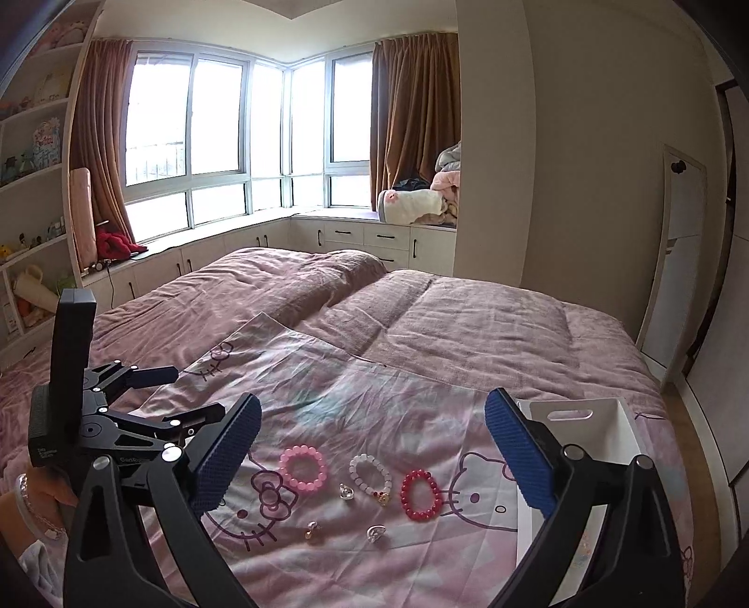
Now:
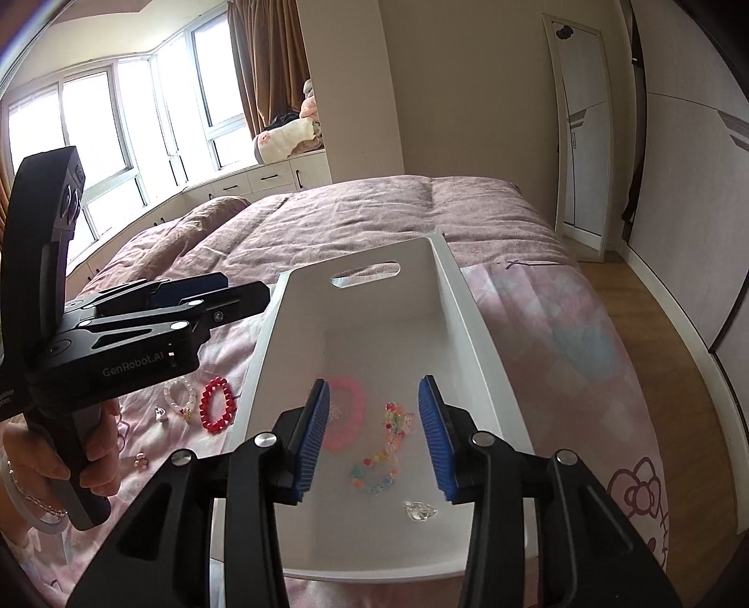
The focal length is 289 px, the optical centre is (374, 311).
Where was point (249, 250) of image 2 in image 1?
[415, 334]
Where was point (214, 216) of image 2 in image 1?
[357, 272]
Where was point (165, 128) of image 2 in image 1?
[285, 147]
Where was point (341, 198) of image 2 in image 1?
[493, 305]
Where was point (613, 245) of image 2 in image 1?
[672, 377]
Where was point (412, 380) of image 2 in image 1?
hidden
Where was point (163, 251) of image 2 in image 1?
[308, 294]
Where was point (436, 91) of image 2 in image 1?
[566, 206]
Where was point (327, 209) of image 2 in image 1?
[484, 313]
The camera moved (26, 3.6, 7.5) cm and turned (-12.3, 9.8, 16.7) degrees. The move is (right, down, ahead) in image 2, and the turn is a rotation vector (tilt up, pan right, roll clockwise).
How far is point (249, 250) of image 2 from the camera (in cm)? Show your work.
Match in image 1: (415, 334)
Lens distortion: too large to triangulate
Depth ≈ 61.2 cm
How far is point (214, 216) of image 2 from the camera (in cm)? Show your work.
Match in image 1: (357, 272)
Lens distortion: too large to triangulate
Depth ≈ 83.3 cm
